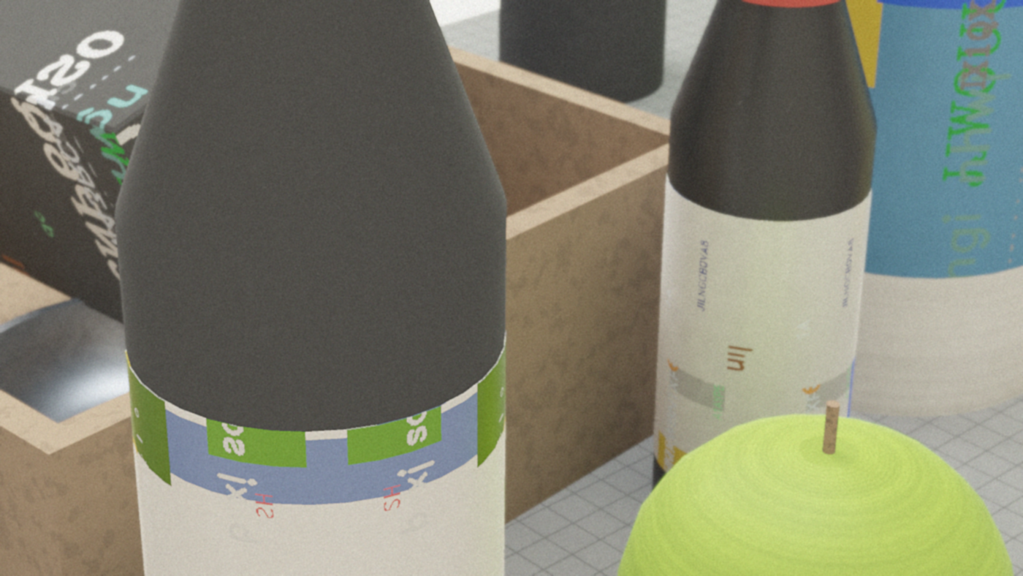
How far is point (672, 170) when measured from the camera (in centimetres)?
44.6

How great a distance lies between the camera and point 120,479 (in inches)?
15.08

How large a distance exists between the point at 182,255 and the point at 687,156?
17.0cm

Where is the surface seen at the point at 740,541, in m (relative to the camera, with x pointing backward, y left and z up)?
(-0.366, -0.041, -0.045)

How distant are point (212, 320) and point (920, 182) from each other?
252mm

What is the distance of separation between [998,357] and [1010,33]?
3.54 inches

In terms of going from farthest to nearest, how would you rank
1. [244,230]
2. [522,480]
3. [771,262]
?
[522,480] → [771,262] → [244,230]

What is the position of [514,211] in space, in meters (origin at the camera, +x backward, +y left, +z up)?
(-0.548, -0.001, 0.020)

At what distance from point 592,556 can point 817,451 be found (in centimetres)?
10.4

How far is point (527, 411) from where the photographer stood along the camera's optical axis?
475 mm

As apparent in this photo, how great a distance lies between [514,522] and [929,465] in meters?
0.13

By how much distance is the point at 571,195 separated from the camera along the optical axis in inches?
18.45

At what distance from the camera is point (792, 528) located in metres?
0.36

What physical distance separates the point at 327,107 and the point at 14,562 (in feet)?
0.49

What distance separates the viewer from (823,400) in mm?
457

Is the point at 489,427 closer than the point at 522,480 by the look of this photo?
Yes

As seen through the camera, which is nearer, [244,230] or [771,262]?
[244,230]

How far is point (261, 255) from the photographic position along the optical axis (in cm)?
28.8

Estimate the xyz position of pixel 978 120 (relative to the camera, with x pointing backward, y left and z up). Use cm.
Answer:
(-49.1, -11.2, 4.0)

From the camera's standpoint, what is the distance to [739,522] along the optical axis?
36.9cm

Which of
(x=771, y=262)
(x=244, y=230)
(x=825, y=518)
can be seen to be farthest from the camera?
(x=771, y=262)

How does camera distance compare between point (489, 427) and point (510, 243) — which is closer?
point (489, 427)

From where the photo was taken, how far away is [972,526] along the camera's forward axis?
0.38 m
